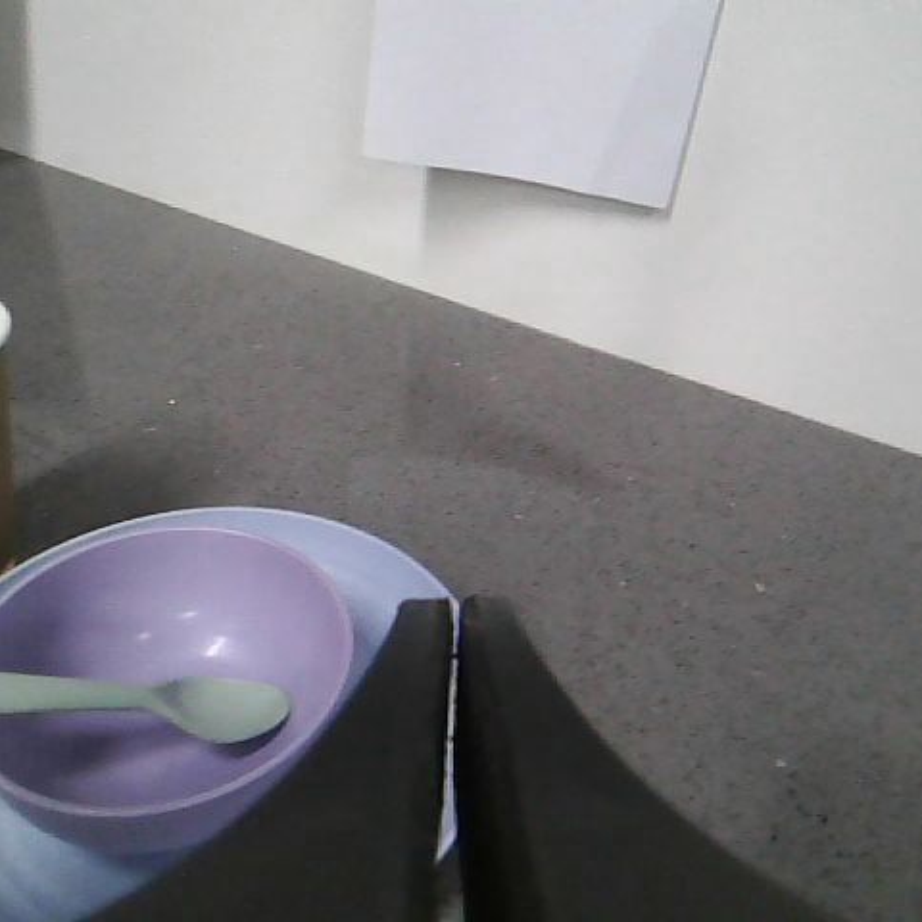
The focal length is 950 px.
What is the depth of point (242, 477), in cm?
53.7
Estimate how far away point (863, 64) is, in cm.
54.0
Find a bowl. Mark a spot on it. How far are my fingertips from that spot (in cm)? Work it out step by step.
Where the fingertips would meet: at (455, 666), depth ≈ 12.0 cm
Bowl: at (158, 604), depth ≈ 40.3 cm
Ahead = object depth - fingertip depth = 40.3 - 12.0 = 28.3 cm
Right of the fingertips ≈ -12.5 cm
Down from the fingertips ≈ 4.4 cm
Straight-line distance = √(ahead² + right² + down²) = √(28.3² + (-12.5)² + 4.4²) = 31.2 cm
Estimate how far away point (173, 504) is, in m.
0.512
